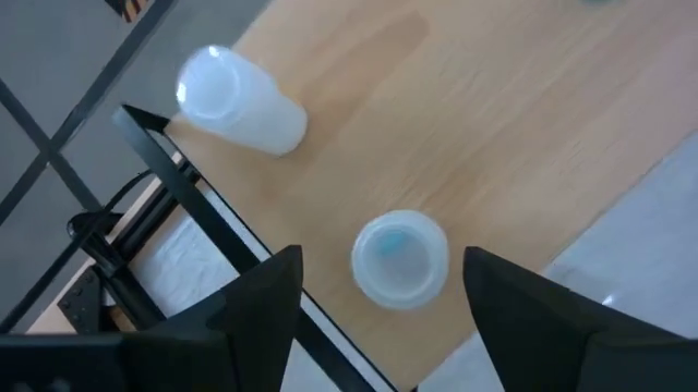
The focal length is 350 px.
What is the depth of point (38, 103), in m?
1.493
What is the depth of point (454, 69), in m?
0.171
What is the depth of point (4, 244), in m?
1.525
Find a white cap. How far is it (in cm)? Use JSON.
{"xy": [400, 284], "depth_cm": 12.4}
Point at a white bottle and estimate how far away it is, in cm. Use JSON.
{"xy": [233, 103], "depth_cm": 12.9}
